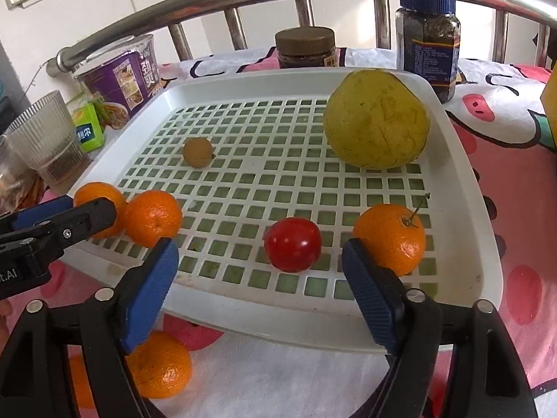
Query: How far should the small brown fruit located at x=198, y=151 move left/right, up/down and forward/back, in the camera's frame, to reach where the red tomato located at x=293, y=244 is? Use millimeters. Positive means right and down and forward.
Result: (+65, +51, -85)
Query: Where the small brown fruit located at x=198, y=151 currently is, that's where the yellow-green pear located at x=377, y=119 should go; what's the move in the camera's left/right, up/down and forward/back directions? Use millimeters. Use signs: + is right and down and forward.
Result: (-115, +14, +72)
Query: Compared to the white slotted tray located at x=450, y=178, is the small brown fruit located at x=198, y=151 more to the left or to the right in this photo?
Result: left
